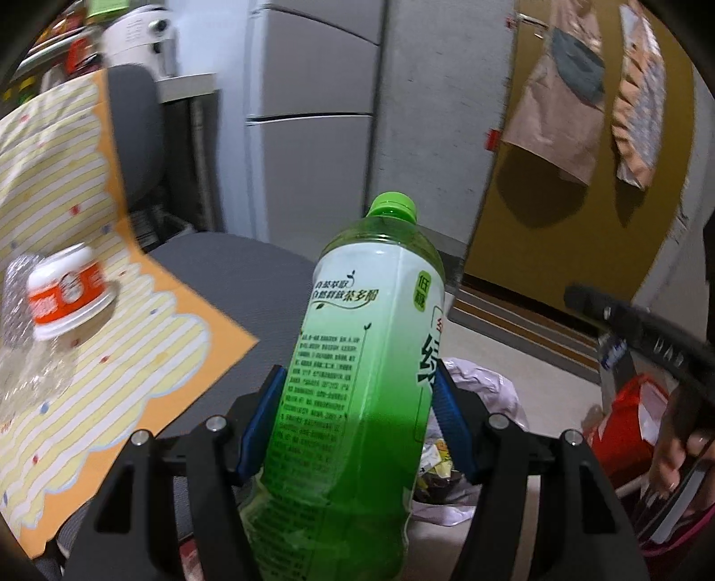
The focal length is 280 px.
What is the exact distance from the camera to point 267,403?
90 mm

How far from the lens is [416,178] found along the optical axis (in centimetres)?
94.7

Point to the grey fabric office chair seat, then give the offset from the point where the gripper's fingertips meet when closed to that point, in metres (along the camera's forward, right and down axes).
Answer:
(233,272), offset (0.162, -0.141, -0.068)

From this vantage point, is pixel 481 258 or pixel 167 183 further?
pixel 481 258

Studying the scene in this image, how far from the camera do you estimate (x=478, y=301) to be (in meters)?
1.026

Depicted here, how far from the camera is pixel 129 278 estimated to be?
0.291m

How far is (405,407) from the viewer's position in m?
0.087

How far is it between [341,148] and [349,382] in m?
0.807

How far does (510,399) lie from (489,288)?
75.9 centimetres

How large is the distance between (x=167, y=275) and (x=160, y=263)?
0.151 feet

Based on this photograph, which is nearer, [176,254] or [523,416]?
[176,254]

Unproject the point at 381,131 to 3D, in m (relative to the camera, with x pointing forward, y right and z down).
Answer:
(0.889, 0.095, -0.641)

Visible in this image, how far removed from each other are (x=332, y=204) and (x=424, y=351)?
0.806 meters

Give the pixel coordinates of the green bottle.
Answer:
[357, 384]

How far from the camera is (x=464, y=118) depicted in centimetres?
72.7

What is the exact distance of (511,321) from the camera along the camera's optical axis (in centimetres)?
95.5

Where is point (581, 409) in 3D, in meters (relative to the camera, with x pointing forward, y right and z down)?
(0.662, 0.778, 0.369)

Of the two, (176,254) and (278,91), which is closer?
(176,254)

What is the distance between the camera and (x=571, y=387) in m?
0.732

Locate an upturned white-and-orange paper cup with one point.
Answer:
(67, 294)
